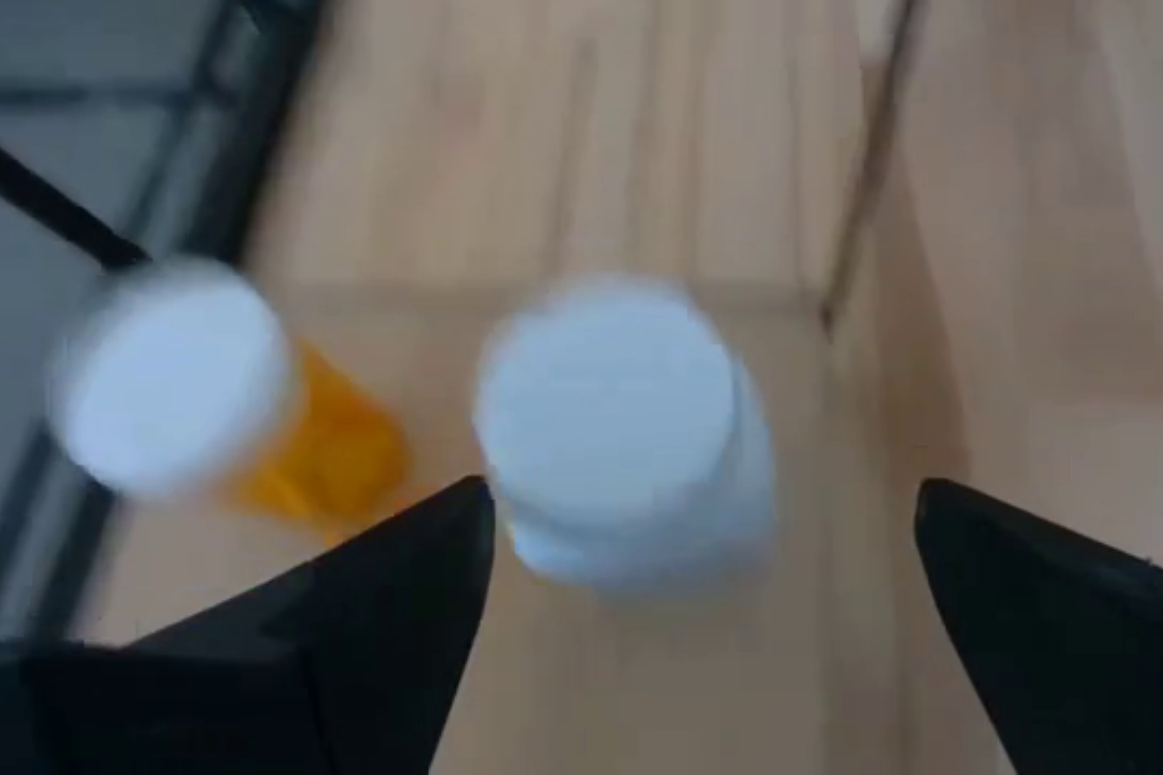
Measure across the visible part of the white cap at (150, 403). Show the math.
Actual size: about 4.4 cm
Edges: (86, 468), (258, 296)
Apparent size = sqrt((258 - 86)^2 + (468 - 296)^2) = 243 px
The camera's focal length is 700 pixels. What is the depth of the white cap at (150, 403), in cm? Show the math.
Depth = focal length * actual size / apparent size = 700 * 4.4 / 243 = 12.7 cm
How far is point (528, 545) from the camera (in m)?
0.11
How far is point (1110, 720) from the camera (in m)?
0.07
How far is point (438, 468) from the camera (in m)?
0.19
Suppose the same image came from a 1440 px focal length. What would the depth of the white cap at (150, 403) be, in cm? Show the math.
Depth = focal length * actual size / apparent size = 1440 * 4.4 / 243 = 26.1 cm
